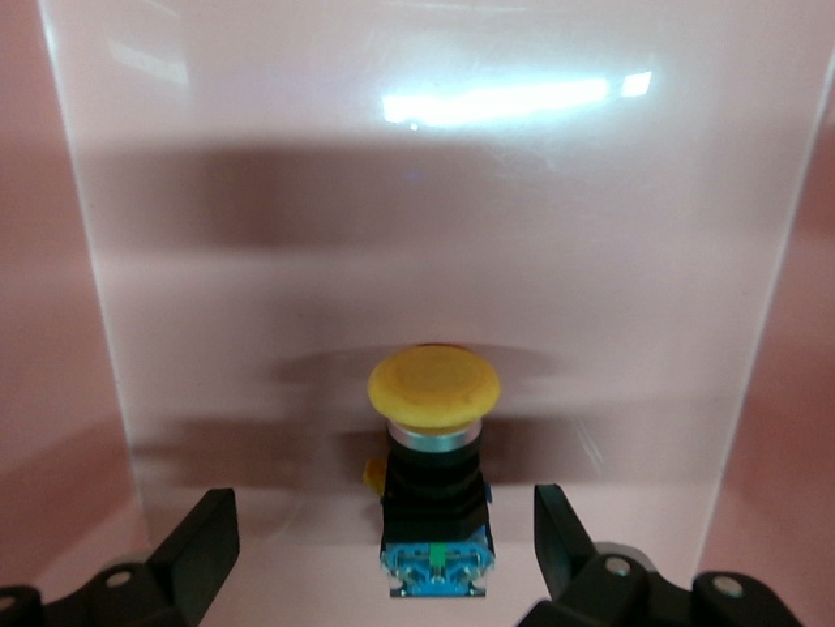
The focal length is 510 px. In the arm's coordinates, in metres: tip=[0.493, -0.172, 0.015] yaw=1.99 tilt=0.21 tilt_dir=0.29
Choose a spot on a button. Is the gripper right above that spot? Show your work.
Button: pixel (432, 477)
Where the gripper would land: (387, 499)
Error right in the picture ≈ 0.015 m
Error up in the picture ≈ 0.011 m
Picture right, in the arm's axes = (cos(yaw), sin(yaw)) = (cos(1.99), sin(1.99)) = (-0.407, 0.913)
Picture up, in the arm's axes = (-sin(yaw), cos(yaw)) = (-0.913, -0.407)
Move = error right × picture right + error up × picture up = 0.015 × (-0.407, 0.913) + 0.011 × (-0.913, -0.407) = (-0.016, 0.009) m
Goal = tip + move = (0.493, -0.172) + (-0.016, 0.009) = (0.477, -0.163) m
Distance to move = √((-0.016)² + 0.009²) = 0.018 m
Lined up (within 0.02 m)? 0.018 < 0.02, so yes
